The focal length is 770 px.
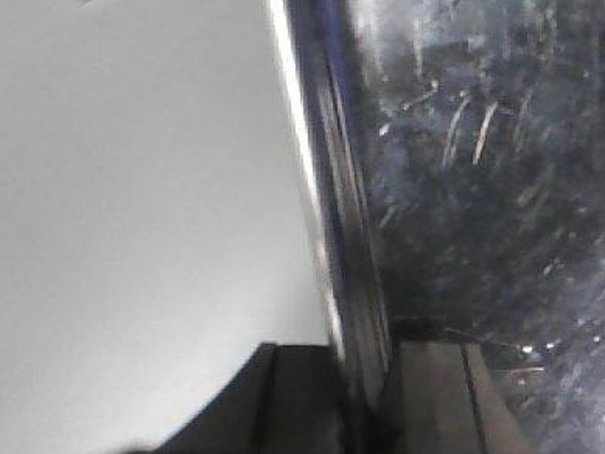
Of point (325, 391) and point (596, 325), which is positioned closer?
point (325, 391)

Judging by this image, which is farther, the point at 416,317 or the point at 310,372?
the point at 416,317

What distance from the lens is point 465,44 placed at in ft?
0.47

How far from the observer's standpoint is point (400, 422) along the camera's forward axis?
0.10 meters

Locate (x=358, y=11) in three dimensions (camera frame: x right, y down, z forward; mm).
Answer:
(10, -39, 139)

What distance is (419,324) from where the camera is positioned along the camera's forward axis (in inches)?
5.80

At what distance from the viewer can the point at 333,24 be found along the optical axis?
0.14 metres

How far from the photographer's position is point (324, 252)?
12.7 centimetres

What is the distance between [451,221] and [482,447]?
64mm

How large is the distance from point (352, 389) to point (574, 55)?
8.2 cm

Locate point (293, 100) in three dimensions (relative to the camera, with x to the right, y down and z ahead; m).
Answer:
(-0.002, -0.022, 0.131)

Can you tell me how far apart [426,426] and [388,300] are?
0.176 ft

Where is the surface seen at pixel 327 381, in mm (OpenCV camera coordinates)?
(3, 21, 105)

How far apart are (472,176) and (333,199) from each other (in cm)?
3.1

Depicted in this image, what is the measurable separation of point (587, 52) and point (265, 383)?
9.1 cm

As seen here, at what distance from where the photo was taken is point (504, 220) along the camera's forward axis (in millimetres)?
148

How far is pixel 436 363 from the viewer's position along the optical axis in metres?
0.11

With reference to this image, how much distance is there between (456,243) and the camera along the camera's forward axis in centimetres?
14.7

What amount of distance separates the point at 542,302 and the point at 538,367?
0.046ft

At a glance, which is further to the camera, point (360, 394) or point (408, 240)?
point (408, 240)

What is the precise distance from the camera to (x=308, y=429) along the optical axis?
0.09 m
